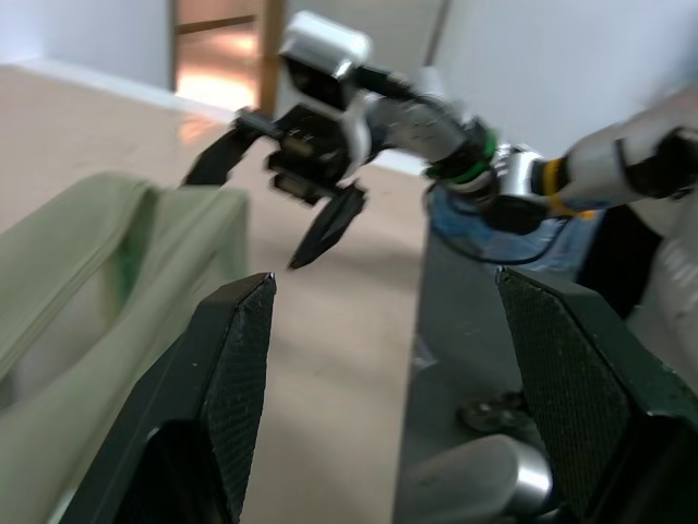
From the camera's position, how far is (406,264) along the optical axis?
18.58 inches

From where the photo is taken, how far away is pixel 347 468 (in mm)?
270

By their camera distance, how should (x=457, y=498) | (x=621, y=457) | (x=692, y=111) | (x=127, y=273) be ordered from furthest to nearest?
(x=457, y=498), (x=692, y=111), (x=127, y=273), (x=621, y=457)

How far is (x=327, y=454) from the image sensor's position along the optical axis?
0.905 ft

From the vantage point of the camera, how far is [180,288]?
21.3 cm

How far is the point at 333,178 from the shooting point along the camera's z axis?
1.090 feet

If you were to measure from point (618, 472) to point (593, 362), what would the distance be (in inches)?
0.62

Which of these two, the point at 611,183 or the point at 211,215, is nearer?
the point at 211,215

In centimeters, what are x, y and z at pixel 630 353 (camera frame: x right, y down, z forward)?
(4.2, 1.4, 6.4)

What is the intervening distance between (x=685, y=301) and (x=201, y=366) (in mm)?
320

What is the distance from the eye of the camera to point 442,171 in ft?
1.348

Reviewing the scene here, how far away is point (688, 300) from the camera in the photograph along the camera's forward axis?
0.894 feet

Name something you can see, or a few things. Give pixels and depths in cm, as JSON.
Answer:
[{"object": "pouch", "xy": [88, 274], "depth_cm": 20.9}]

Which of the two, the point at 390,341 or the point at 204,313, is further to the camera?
the point at 390,341

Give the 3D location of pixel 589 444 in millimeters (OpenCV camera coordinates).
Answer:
(38, 29, 66)

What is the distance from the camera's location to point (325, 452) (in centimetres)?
27.6

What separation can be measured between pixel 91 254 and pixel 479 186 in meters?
0.335

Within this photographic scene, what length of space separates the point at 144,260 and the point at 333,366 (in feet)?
0.559
